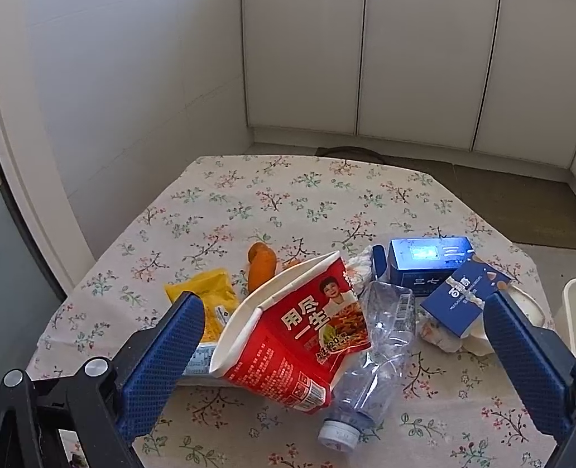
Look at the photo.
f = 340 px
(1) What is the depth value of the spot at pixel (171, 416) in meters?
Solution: ~0.284 meters.
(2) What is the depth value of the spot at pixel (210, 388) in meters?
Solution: ~0.308 meters.
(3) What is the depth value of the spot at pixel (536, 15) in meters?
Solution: ~0.652 meters.
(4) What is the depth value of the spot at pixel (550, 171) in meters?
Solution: ~0.954 meters.
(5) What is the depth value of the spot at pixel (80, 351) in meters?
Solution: ~0.332 meters.
